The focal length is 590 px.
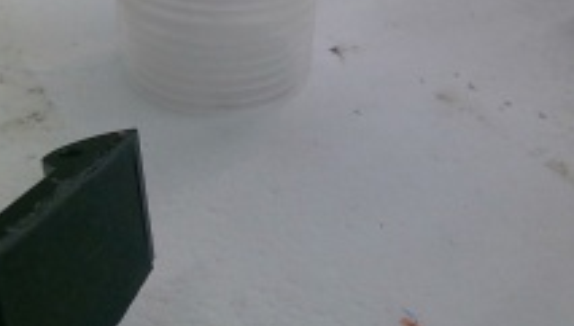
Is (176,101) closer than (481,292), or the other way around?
(481,292)

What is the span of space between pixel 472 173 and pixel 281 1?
3.39 inches

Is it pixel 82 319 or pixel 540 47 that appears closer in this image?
pixel 82 319

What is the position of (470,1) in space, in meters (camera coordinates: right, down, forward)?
(0.097, -0.085, 0.297)

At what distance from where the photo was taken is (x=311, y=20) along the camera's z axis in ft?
0.708

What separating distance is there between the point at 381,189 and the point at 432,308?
45 mm

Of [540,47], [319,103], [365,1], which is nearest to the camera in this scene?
[319,103]

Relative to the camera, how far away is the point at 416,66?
24.5cm

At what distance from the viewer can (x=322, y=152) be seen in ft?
0.650

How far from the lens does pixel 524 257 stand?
167mm

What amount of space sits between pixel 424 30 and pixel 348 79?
61 mm

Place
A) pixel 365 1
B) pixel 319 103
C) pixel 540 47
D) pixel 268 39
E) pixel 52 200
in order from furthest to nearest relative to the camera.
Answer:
pixel 365 1 > pixel 540 47 > pixel 319 103 > pixel 268 39 > pixel 52 200

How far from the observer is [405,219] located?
6.92 inches

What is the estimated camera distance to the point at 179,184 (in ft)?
0.599

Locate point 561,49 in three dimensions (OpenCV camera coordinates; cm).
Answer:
(13.2, -5.4, 26.6)

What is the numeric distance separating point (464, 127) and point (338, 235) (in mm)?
76

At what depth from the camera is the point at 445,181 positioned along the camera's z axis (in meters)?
0.189

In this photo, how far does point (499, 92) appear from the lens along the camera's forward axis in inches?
9.18

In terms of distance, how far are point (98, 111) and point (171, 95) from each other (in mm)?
25

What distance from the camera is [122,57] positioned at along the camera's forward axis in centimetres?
23.4

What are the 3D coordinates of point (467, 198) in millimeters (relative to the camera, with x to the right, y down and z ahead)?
(59, 11, 185)

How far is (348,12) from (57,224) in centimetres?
22.5

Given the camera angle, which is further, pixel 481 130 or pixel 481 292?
pixel 481 130
